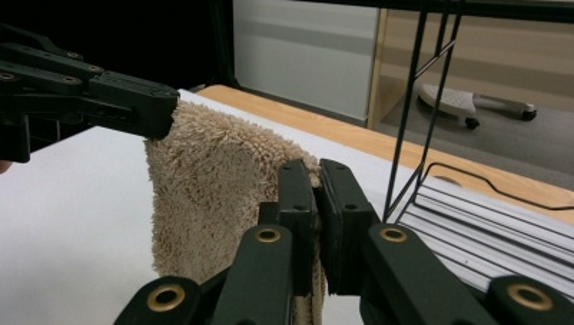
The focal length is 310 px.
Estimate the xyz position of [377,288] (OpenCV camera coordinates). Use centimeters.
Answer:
(2.0, 2.8, 6.8)

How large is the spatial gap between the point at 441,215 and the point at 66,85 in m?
0.369

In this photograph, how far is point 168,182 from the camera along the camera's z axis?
0.175m

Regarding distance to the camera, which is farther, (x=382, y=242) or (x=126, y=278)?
(x=126, y=278)

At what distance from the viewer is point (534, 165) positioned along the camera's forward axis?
1.410 meters

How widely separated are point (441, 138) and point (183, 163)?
1.696 meters

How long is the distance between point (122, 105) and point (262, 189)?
8.2cm

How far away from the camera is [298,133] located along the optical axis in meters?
0.518

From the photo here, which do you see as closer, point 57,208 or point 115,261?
point 115,261

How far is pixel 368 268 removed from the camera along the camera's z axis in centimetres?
7.4

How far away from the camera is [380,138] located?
535 mm

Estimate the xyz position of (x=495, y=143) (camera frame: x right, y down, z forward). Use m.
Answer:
(1.044, -0.094, 1.553)

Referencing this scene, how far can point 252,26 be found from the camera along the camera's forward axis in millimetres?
1741

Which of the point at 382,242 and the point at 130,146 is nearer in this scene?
the point at 382,242

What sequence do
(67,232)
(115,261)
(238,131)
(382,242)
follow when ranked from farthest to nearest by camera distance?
(67,232) → (115,261) → (238,131) → (382,242)

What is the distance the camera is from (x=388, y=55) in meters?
1.428

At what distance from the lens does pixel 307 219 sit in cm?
7.5

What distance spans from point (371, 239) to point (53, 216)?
1.451 feet

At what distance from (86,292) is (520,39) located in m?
1.446

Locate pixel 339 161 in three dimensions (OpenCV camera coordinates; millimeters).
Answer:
(77, -2, 453)

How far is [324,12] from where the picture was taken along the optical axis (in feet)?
4.827

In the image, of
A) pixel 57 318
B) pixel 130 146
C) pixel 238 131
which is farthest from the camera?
pixel 130 146

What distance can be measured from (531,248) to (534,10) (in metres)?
0.774
